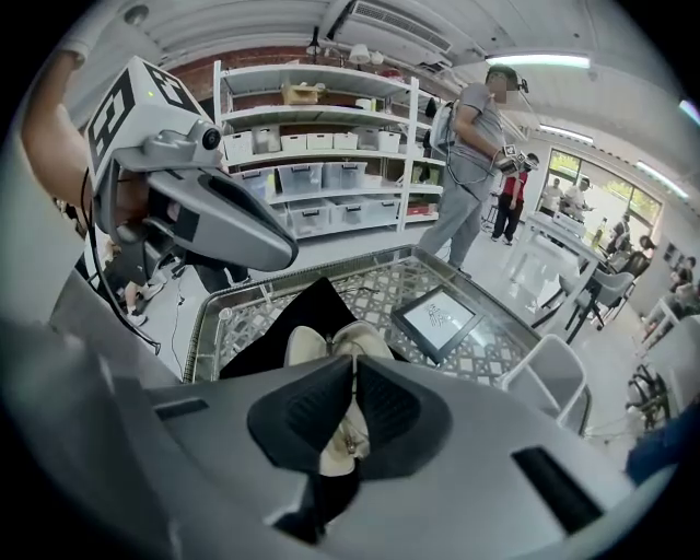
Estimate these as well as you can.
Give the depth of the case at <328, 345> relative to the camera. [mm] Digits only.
224
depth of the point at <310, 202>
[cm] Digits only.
164.7
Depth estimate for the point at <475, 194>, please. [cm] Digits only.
81.9
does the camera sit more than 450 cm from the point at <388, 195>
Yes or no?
no
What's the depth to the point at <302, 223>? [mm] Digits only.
1605
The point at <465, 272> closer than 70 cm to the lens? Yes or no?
no
